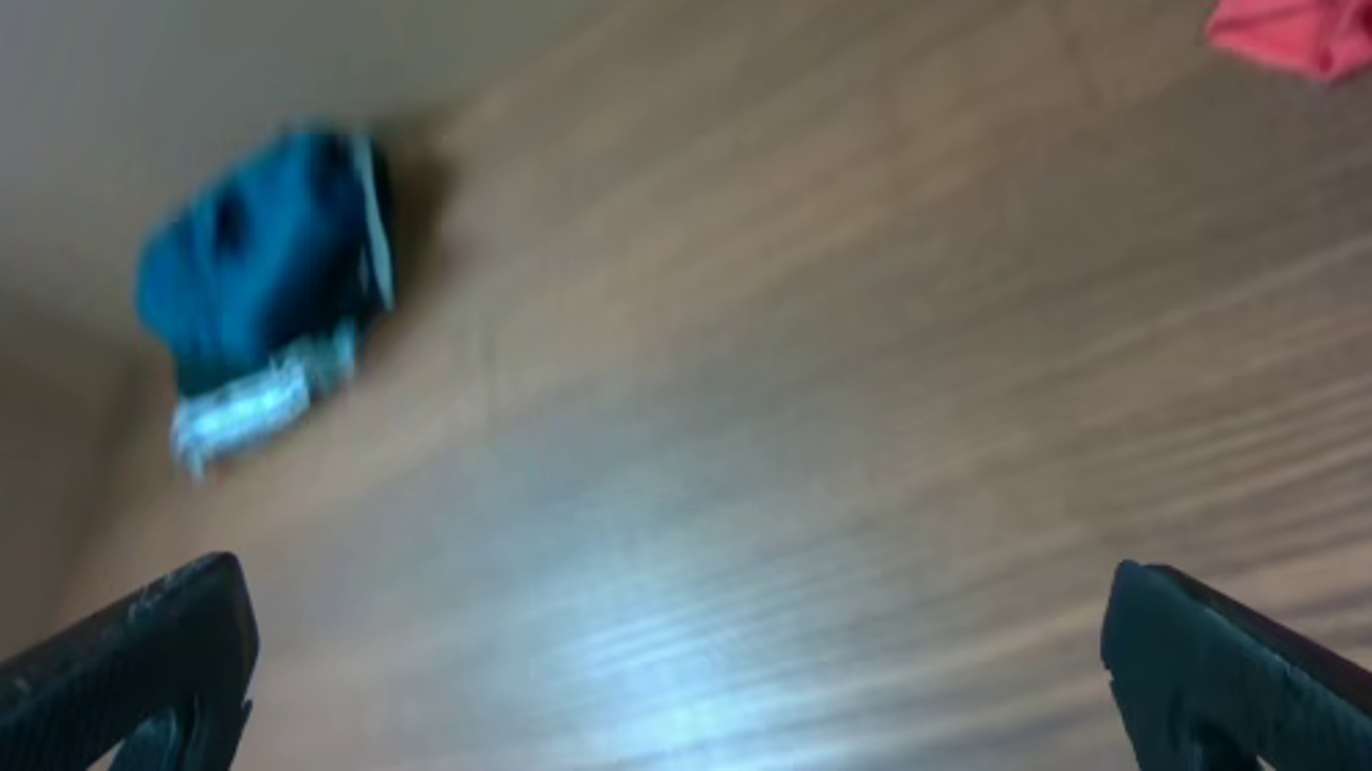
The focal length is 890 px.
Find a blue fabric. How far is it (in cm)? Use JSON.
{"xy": [251, 281], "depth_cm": 73.1}
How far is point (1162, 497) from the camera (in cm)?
34.7
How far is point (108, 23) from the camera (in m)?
0.755
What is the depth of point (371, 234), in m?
0.799
